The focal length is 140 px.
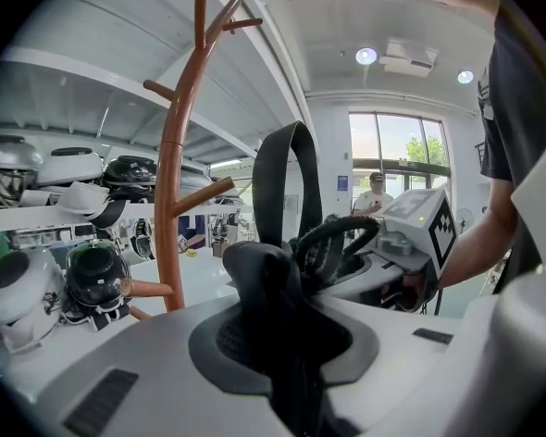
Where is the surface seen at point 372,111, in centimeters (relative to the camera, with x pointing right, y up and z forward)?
(312.7, 350.0, 323.9)

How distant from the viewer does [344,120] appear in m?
3.433

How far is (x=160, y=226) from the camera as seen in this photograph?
0.165 metres

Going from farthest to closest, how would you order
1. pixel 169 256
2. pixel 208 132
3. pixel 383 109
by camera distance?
pixel 383 109 → pixel 208 132 → pixel 169 256

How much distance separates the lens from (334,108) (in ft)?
11.332

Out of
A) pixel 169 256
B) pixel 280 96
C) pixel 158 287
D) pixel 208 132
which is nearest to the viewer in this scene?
pixel 158 287

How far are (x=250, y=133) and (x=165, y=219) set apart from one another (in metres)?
3.003

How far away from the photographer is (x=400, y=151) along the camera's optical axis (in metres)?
3.147

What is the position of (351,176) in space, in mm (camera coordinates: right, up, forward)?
(2269, 1254, 3653)

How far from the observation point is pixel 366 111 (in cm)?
331.9

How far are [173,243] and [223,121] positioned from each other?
8.919 ft

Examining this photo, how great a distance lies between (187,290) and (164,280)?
0.677 m

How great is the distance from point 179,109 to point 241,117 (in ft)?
8.073

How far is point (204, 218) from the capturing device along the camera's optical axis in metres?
1.432

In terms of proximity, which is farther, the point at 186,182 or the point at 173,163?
the point at 186,182

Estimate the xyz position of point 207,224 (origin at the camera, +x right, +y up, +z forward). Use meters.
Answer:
(-0.695, -0.061, 1.423)

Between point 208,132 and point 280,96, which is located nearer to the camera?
point 208,132

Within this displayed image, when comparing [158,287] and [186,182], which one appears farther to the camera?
[186,182]

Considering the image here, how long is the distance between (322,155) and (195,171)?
392.0cm

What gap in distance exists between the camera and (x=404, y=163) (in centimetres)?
313.9

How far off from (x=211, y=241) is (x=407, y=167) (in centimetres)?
543.5

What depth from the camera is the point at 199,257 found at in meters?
1.123

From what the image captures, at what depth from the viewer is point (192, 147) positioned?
0.952 m
